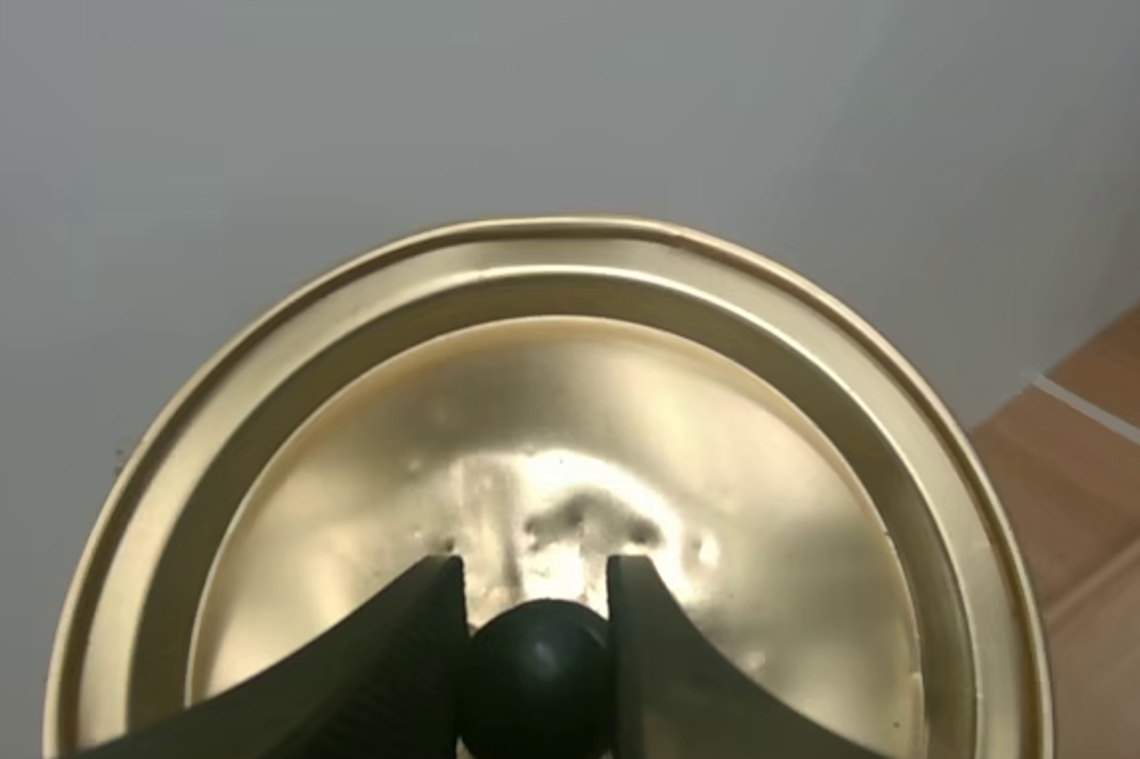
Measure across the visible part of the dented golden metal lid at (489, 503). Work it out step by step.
Actual size ≈ 15.8 cm
Opposite edges: (130, 462), (1021, 566)
Size in pixels = √((1021 − 130)² + (566 − 462)²) = 897 px
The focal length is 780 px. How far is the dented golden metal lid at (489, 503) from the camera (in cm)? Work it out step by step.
Depth = focal length × actual size ÷ size in pixels = 780 × 15.8 ÷ 897 = 13.7 cm
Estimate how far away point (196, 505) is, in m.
0.141
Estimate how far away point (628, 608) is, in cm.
9.7
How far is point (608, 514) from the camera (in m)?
0.143
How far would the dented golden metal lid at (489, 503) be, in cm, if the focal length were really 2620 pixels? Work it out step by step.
Depth = focal length × actual size ÷ size in pixels = 2620 × 15.8 ÷ 897 = 46.1 cm
